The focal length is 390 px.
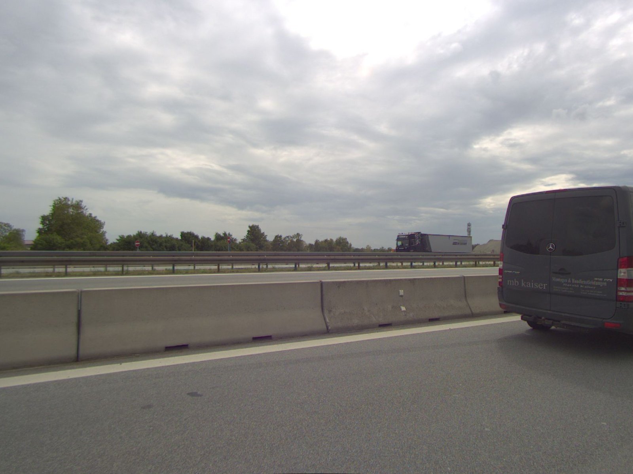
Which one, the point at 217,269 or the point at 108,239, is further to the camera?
the point at 108,239

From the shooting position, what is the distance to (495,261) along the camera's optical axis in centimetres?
528

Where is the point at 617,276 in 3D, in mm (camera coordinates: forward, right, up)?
(4943, 3847, -489)

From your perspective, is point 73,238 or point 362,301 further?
point 73,238

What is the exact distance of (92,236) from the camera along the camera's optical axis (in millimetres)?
62365

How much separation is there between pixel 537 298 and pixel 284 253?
15357mm

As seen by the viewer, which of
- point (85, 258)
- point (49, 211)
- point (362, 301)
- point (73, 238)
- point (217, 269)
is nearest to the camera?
point (362, 301)

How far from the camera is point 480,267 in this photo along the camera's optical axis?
18.2 ft

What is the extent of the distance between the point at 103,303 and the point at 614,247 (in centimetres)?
659

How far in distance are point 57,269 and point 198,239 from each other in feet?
151

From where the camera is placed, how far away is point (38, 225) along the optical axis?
61.0 metres

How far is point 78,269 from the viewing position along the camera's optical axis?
16.2m

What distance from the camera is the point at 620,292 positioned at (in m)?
4.94

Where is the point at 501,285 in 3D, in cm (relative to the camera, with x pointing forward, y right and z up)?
(521, 248, -63)

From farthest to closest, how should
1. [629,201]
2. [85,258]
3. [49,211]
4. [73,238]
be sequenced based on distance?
[49,211]
[73,238]
[85,258]
[629,201]

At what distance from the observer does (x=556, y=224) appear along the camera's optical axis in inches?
181

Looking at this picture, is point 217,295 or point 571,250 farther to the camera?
point 217,295

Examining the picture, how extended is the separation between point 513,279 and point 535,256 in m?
0.40

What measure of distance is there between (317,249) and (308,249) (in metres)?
3.09

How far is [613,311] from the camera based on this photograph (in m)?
4.90

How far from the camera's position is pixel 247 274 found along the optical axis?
1590 cm

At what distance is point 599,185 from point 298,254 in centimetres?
1581

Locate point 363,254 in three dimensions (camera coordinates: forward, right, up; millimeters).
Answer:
(21995, 2663, -969)
